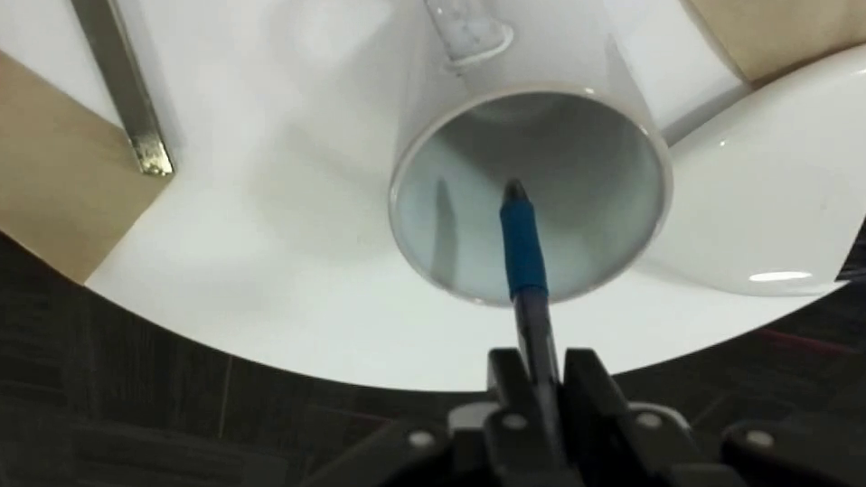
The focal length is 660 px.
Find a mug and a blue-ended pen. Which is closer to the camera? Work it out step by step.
Mug: pixel (525, 108), depth ≈ 30.8 cm
Blue-ended pen: pixel (517, 212), depth ≈ 20.5 cm
Comparison: 20.5 < 30.8
Answer: blue-ended pen
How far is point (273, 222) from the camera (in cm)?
37.4
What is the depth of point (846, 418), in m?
1.88
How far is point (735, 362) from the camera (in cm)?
168.9
